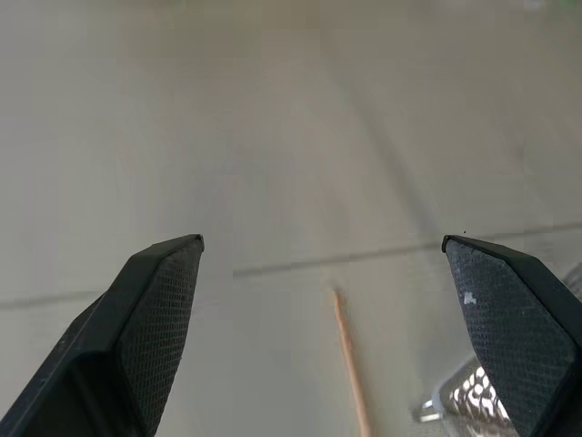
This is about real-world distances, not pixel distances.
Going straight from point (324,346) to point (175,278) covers sixteen centimetres.
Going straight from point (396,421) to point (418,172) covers nineteen centimetres.
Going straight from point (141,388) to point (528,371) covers seven centimetres.
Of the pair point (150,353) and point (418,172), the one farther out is point (418,172).
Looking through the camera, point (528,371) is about seven centimetres away.
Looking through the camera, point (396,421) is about twenty-one centimetres away.
